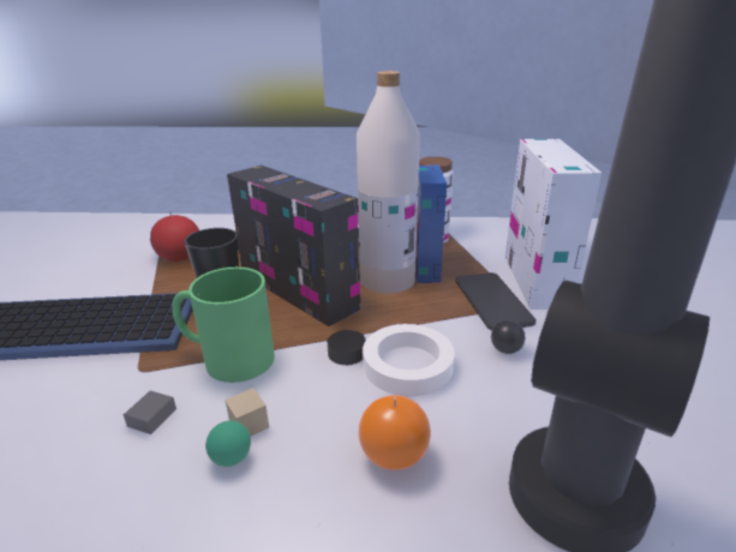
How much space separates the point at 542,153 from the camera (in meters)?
0.708

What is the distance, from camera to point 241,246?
0.796 m

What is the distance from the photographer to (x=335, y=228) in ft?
2.097

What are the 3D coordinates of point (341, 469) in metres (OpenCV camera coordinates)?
(-0.025, 0.187, 0.484)

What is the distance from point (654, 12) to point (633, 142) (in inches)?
2.96

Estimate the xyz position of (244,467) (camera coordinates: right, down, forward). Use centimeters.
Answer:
(-12.1, 18.7, 48.9)

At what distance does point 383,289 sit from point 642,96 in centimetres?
50.2

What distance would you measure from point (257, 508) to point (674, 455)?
1.329 ft

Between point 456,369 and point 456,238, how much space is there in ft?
1.271

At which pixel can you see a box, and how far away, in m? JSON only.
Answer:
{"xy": [549, 217], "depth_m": 0.657}

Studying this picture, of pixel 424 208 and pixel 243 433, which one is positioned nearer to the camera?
pixel 243 433

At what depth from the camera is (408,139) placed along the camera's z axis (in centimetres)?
66.8

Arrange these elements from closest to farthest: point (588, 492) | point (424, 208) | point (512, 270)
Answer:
point (588, 492) → point (424, 208) → point (512, 270)

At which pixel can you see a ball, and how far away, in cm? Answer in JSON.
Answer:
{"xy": [228, 443], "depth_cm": 46.8}

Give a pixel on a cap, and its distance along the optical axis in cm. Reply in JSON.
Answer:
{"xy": [346, 347], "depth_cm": 62.3}

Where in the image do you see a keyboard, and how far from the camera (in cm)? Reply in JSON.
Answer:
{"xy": [82, 327], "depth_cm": 67.4}

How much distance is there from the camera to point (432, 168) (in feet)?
2.554

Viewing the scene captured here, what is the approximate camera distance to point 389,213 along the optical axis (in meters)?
0.708

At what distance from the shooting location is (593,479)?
0.393m

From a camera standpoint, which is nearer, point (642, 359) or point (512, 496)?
point (642, 359)

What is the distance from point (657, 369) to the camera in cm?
32.2
